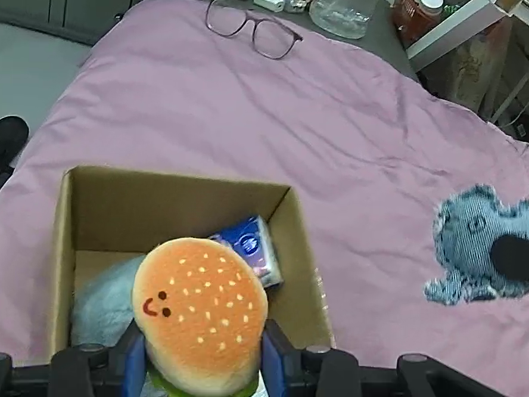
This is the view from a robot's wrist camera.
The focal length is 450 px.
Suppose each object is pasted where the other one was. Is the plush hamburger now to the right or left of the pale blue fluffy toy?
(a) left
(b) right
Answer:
a
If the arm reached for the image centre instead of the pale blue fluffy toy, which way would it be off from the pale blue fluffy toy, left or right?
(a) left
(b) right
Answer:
b
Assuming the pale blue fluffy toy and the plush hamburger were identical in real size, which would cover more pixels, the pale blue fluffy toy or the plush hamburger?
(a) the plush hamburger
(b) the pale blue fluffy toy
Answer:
a
